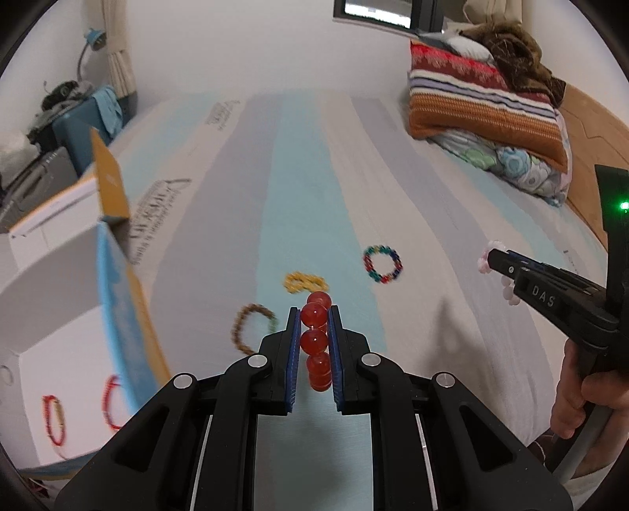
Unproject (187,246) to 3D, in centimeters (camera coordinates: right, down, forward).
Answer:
(-19.2, -1.9, 33.6)

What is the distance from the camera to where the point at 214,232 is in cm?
36.1

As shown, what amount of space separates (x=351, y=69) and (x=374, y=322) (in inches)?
44.30

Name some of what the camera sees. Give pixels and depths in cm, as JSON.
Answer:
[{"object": "bed", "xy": [298, 177], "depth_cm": 48.9}, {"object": "box", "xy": [117, 299], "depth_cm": 16.6}]

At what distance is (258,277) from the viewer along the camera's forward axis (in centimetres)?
31.0

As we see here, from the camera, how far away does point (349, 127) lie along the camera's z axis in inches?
28.56

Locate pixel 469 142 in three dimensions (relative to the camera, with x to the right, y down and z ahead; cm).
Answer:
(56.7, -42.0, 66.7)

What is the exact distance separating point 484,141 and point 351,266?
77.9 centimetres

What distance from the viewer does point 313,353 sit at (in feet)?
0.38

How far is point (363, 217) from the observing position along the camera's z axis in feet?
1.35

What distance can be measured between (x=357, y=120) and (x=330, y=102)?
0.19 metres

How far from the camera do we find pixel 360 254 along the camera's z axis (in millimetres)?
349

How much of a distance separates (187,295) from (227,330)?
77 mm

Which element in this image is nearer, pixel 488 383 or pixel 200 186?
pixel 488 383

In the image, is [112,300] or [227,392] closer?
[227,392]

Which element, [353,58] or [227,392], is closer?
[227,392]

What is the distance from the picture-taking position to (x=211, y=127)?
68.6 centimetres

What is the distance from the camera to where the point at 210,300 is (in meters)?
0.28
